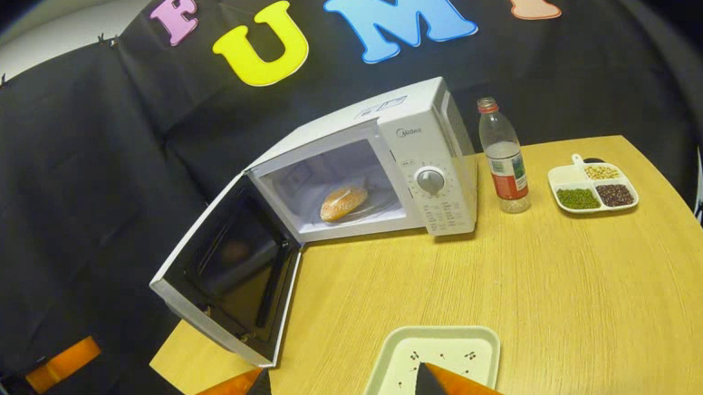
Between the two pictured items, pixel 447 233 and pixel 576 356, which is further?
pixel 447 233

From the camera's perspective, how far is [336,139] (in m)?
0.453

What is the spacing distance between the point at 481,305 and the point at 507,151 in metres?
0.258

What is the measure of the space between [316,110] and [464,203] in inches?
25.71

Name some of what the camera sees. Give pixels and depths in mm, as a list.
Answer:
- wooden table [573, 300]: 243 mm
- plastic bottle [503, 157]: 399 mm
- empty pale square plate [402, 372]: 268 mm
- round bread roll [343, 202]: 577 mm
- white microwave [433, 150]: 381 mm

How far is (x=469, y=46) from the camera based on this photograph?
0.652 meters

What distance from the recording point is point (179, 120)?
0.999 meters

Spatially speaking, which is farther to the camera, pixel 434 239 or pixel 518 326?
pixel 434 239

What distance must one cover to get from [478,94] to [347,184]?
0.489 meters

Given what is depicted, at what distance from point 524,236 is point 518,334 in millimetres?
187

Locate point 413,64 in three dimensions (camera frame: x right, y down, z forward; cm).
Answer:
(17.5, -43.9, 73.7)

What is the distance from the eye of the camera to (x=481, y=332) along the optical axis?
263mm

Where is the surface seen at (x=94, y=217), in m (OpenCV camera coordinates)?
(-0.917, 0.020, 0.735)

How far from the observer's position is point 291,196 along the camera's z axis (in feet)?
1.976

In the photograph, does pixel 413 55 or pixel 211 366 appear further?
pixel 413 55

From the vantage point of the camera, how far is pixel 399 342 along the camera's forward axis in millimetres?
310

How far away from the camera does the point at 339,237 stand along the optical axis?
0.590 m

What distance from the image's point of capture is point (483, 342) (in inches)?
10.13
